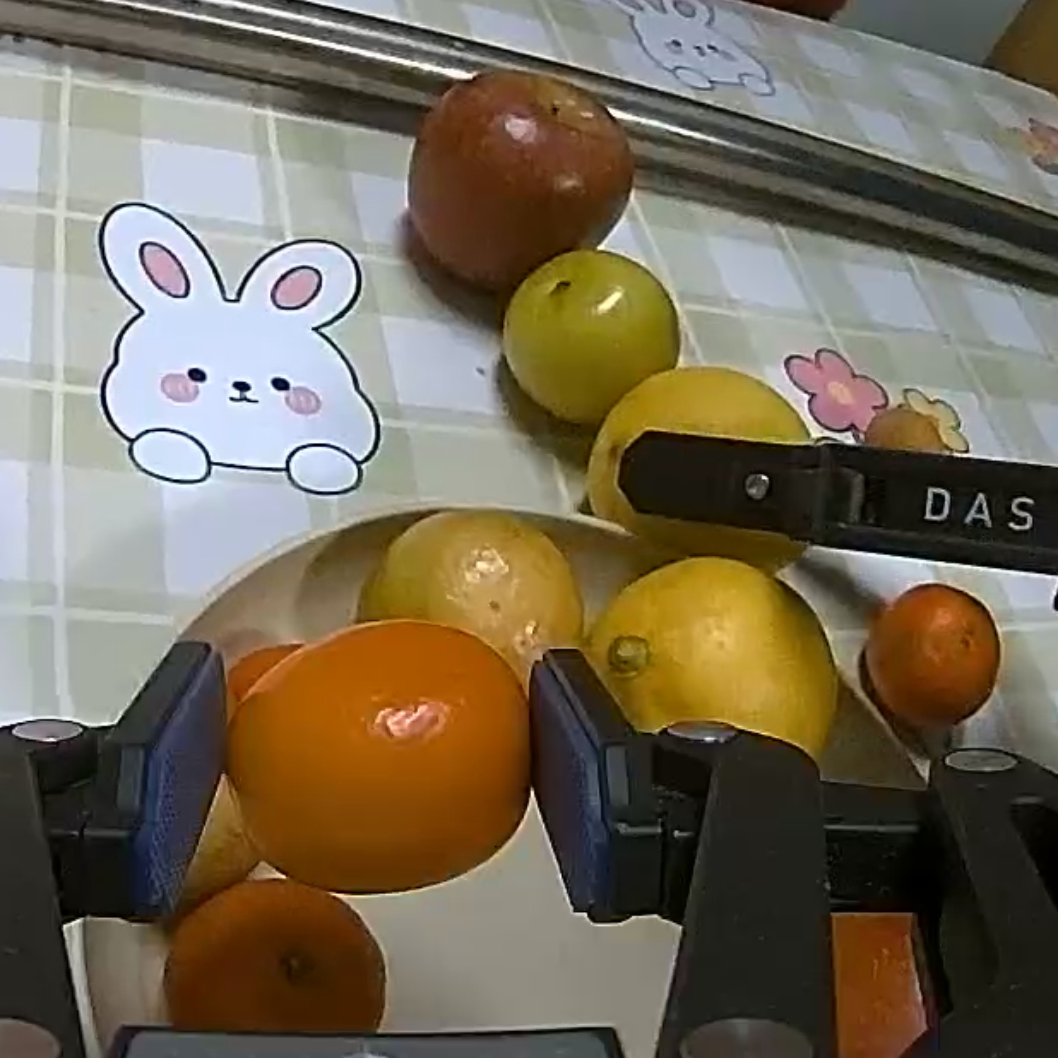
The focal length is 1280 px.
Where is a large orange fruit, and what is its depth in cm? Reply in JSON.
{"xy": [380, 754], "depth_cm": 13.2}
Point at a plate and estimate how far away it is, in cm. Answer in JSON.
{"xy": [514, 947], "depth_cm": 23.8}
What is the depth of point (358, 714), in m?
0.135
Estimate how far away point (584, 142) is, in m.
0.355
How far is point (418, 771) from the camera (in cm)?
13.2
